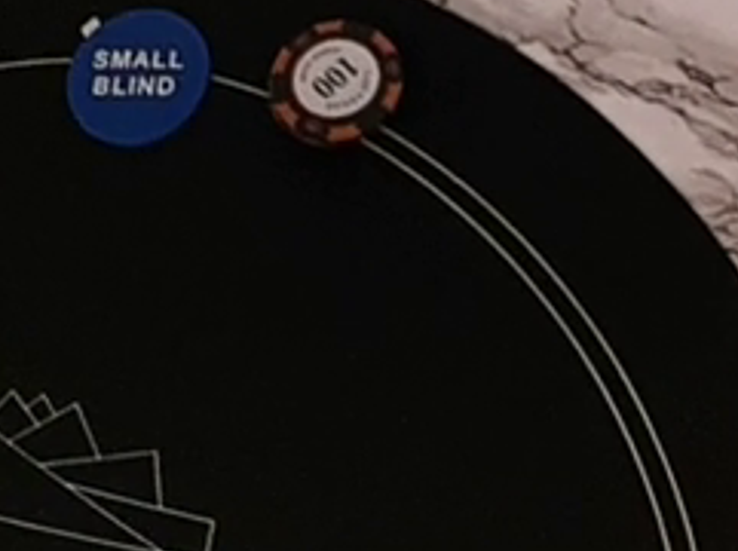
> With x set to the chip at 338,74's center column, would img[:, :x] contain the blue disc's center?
yes
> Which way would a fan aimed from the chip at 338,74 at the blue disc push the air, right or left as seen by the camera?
left
